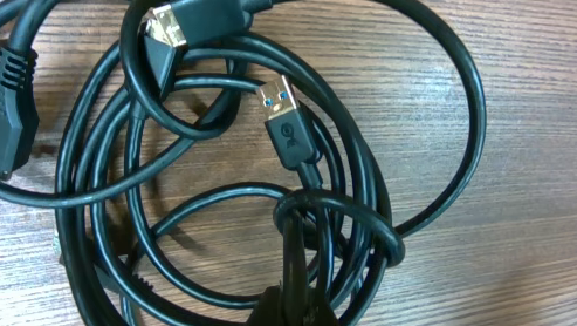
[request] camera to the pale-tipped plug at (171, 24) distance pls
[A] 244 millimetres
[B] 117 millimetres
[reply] B
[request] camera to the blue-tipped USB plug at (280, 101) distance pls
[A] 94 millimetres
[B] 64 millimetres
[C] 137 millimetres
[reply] C
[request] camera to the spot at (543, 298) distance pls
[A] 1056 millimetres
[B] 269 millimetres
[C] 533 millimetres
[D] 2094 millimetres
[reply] B
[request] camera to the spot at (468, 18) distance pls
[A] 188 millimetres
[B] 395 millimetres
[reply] A
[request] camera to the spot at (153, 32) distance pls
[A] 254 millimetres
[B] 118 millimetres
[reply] B
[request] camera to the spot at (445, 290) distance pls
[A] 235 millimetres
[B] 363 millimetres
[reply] A
